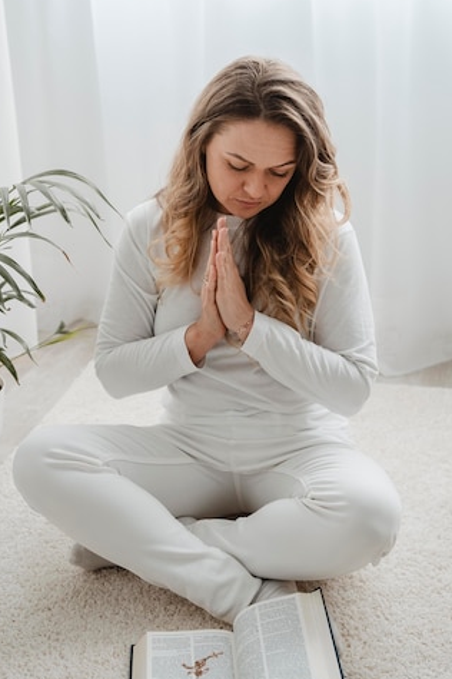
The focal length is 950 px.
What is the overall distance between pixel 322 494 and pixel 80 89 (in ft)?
5.34

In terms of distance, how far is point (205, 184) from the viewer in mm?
1599

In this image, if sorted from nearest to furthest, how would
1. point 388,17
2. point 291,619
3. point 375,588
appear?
1. point 291,619
2. point 375,588
3. point 388,17

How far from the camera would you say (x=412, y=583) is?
1.67m

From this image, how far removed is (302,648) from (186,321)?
2.01ft

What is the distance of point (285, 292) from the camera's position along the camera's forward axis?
1.61 metres

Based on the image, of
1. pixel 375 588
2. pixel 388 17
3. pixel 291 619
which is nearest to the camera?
pixel 291 619

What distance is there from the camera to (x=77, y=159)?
9.12ft

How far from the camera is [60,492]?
158 cm

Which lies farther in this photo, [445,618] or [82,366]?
[82,366]

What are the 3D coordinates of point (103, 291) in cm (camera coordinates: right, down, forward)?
(-37, -15, 289)

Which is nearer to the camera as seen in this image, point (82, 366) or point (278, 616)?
point (278, 616)

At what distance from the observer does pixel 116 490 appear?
1575 millimetres

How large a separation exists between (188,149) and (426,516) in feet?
2.82

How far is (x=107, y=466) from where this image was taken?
164 cm

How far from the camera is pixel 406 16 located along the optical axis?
2.36 m

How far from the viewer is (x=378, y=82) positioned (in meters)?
2.42

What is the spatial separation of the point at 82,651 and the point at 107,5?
1.78m

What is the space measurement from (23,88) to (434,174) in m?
1.19

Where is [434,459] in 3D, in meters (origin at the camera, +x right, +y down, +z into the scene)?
(0.46, 0.26, 2.11)

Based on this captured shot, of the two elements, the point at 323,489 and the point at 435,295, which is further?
the point at 435,295

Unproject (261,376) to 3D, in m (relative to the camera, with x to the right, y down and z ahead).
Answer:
(0.06, 0.06, 1.68)

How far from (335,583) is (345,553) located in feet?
0.58
